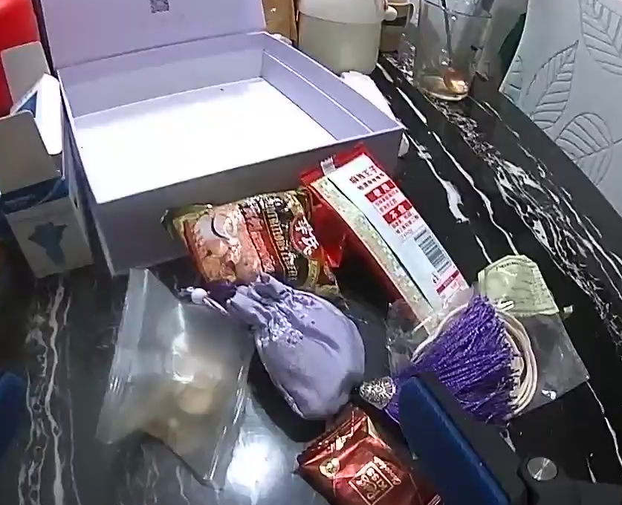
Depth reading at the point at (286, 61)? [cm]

42.6

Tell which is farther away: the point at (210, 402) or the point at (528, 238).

point at (528, 238)

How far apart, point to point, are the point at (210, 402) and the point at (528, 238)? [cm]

27.9

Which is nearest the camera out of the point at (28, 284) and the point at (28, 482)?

point at (28, 482)

